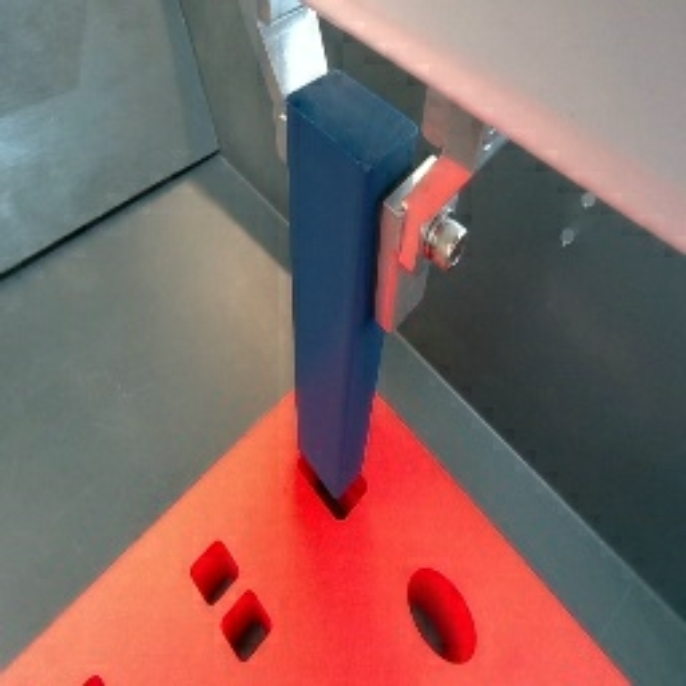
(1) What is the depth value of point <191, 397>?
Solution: 30.1 cm.
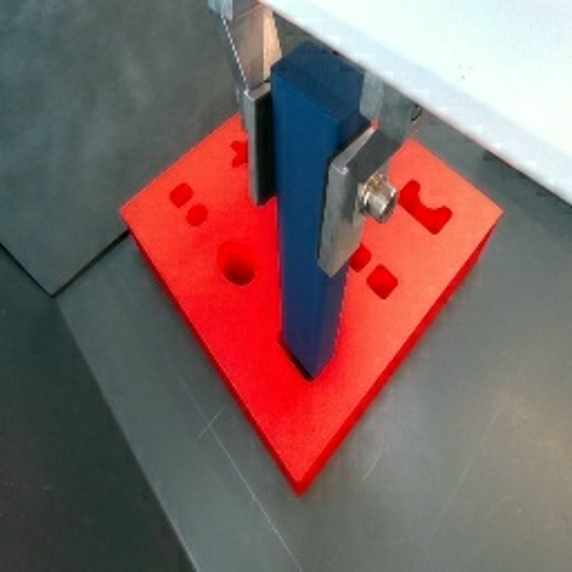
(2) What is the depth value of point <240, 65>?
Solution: 13.0 cm.
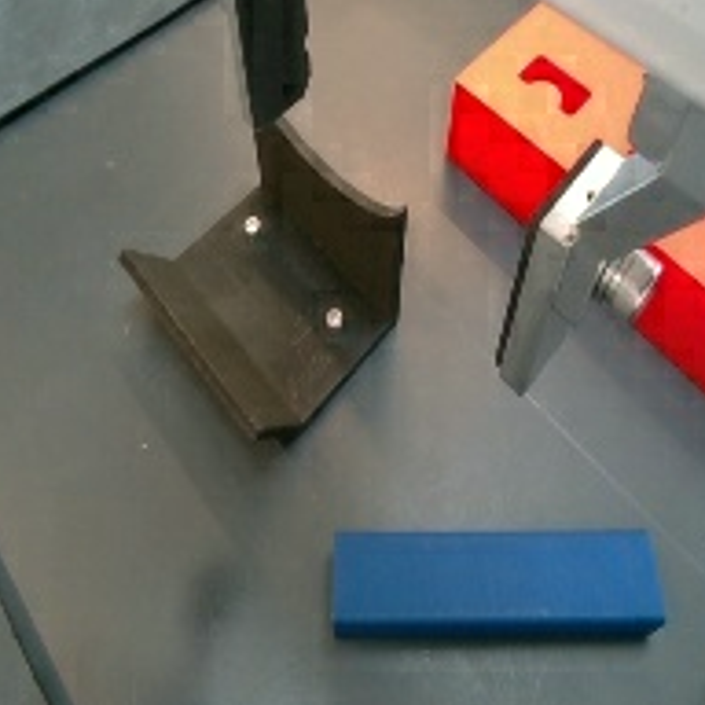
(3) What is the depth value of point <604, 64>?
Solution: 36.4 cm.
